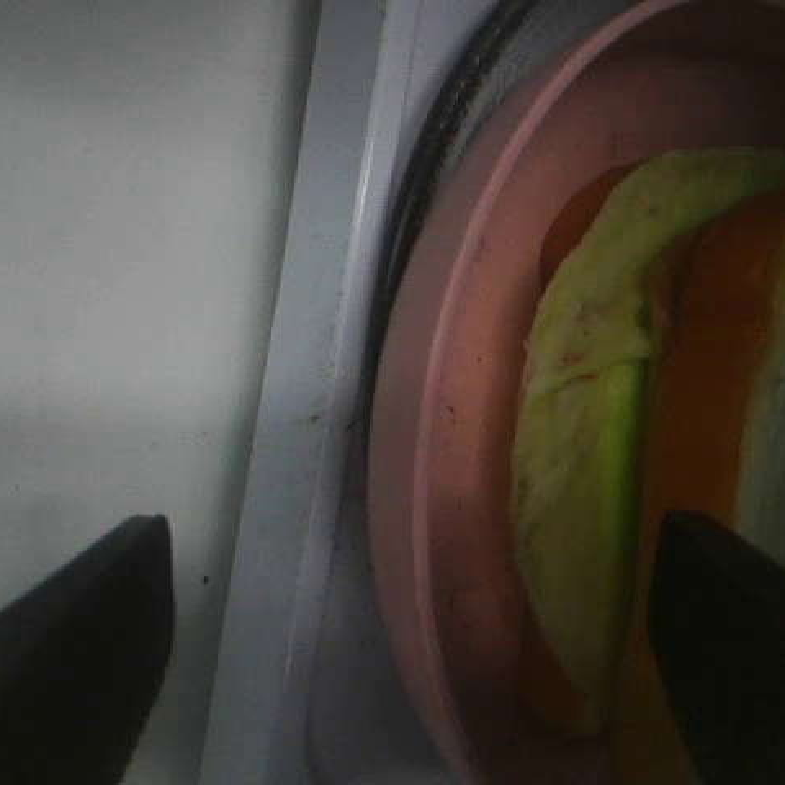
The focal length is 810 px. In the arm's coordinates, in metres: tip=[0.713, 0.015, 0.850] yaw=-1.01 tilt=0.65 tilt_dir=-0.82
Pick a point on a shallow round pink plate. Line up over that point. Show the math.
Shallow round pink plate: at (681, 72)
Going straight down, the gripper lands at: (159, 410)
Error right in the image ≈ 0.116 m
Error up in the image ≈ 0.079 m
Image right, in the arm's axes = (cos(yaw), sin(yaw)) = (cos(-1.01), sin(-1.01)) = (0.532, -0.847)
Image up, in the arm's axes = (-sin(yaw), cos(yaw)) = (0.847, 0.532)
Move = error right * image right + error up * image up = 0.116 * (0.532, -0.847) + 0.079 * (0.847, 0.532) = (0.129, -0.056) m
Target = tip + move = (0.713, 0.015) + (0.129, -0.056) = (0.842, -0.041) m
Distance to move = sqrt(0.129^2 + (-0.056)^2) = 0.141 m
Lined up to begin with (within 0.02 m)? 0.141 >= 0.02, so no
